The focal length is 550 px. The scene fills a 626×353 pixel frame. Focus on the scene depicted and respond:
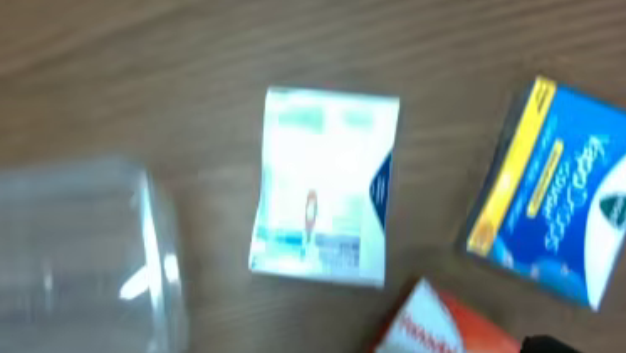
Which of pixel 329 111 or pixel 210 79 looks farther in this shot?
pixel 210 79

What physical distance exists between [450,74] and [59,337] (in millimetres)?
315

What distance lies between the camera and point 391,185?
14.37 inches

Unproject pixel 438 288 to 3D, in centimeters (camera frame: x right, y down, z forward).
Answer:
(7.9, 7.1, 35.9)

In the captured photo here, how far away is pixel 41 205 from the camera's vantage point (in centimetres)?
35.8

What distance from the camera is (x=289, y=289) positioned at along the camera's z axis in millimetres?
357

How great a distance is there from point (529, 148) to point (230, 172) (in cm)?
18.4

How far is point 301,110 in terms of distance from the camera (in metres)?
0.328

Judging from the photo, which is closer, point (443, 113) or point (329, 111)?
point (329, 111)

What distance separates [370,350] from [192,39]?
0.775 ft

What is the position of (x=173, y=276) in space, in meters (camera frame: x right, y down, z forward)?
(-0.093, 0.067, 0.356)

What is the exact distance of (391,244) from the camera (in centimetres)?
36.1

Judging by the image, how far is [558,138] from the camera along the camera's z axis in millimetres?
340

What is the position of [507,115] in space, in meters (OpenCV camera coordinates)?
(0.124, -0.040, 0.367)

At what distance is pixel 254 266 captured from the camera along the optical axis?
31.9 centimetres

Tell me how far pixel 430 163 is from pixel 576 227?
90mm

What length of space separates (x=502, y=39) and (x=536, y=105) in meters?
0.058

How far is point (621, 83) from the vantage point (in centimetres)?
37.4

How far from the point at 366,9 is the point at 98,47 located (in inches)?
7.46

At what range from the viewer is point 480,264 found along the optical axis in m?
0.361

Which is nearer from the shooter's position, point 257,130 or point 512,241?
point 512,241
